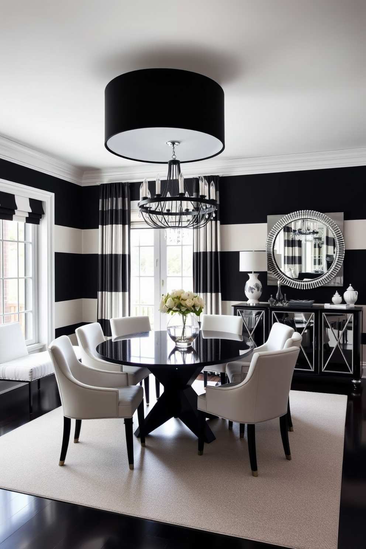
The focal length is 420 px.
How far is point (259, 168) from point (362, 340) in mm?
2533

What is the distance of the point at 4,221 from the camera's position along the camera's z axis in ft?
16.0

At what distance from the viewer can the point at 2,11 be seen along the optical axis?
7.52ft

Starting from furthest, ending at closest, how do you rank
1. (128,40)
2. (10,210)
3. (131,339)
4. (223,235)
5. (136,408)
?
(223,235) > (10,210) > (131,339) > (136,408) > (128,40)

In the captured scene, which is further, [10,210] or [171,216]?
[10,210]

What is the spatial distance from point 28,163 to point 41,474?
11.8 feet

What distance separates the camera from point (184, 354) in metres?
3.20

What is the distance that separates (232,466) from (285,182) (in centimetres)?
369

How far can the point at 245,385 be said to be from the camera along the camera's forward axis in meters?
2.76

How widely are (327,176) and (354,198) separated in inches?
16.7

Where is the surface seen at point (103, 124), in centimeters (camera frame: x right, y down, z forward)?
(-79, -149, 417)

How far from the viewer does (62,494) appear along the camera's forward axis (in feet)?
8.37

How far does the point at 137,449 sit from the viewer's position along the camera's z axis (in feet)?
10.5

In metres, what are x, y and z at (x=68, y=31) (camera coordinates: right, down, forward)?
(-0.68, -1.45, 2.48)

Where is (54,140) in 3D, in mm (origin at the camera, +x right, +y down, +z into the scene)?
(-1442, -1500, 4668)

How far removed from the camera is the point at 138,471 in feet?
9.36

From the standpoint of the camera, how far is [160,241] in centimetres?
599

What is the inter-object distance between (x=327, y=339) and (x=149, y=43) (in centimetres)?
365

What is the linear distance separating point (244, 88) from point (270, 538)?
3044 millimetres

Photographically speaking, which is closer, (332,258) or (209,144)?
(209,144)

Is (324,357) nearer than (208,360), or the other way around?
(208,360)

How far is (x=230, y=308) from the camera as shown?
18.7 feet

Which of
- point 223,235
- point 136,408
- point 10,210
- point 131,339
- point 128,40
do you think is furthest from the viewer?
point 223,235
